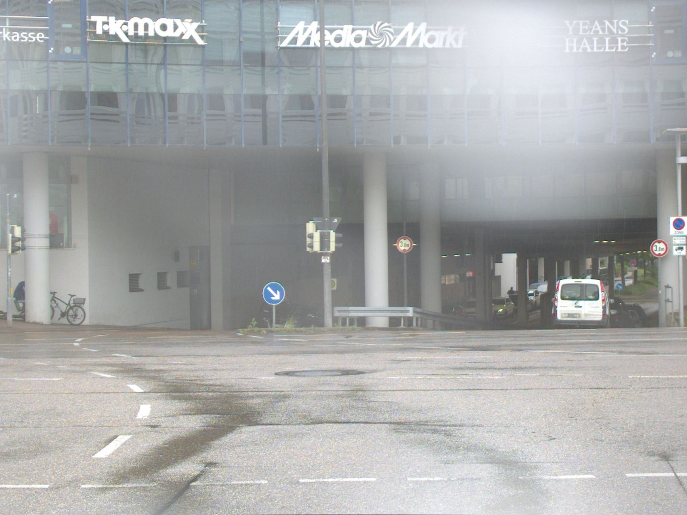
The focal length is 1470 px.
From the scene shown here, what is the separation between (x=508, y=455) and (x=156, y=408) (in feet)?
17.0

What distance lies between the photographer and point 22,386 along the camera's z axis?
1876 cm

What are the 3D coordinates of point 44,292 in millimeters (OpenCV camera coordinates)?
(-9604, 1099, 47222)

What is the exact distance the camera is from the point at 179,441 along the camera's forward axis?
12034 mm

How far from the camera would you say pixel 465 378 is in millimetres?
18507

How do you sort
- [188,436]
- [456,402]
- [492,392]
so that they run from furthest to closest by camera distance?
[492,392] → [456,402] → [188,436]

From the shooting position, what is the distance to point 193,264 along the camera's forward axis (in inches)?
2253

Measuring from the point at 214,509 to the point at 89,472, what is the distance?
1846 millimetres

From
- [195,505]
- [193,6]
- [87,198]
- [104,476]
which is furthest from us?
[87,198]

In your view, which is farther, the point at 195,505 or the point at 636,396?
the point at 636,396

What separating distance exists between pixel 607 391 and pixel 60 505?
9.00 meters

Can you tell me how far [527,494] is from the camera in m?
9.08

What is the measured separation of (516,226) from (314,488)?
5875 centimetres

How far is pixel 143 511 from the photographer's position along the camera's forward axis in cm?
863

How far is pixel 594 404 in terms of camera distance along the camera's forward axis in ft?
48.8

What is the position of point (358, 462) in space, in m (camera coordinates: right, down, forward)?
(0.11, 1.47, 10.64)

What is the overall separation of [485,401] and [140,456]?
5.11 meters

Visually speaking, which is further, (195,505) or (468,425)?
(468,425)

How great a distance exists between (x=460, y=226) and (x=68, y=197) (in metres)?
23.7

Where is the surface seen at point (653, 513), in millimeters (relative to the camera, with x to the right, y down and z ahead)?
(1772, 1453, 8421)

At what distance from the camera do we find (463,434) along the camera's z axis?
12.3 m

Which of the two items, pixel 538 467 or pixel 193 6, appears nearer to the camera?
pixel 538 467

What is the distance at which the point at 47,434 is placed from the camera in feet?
41.8
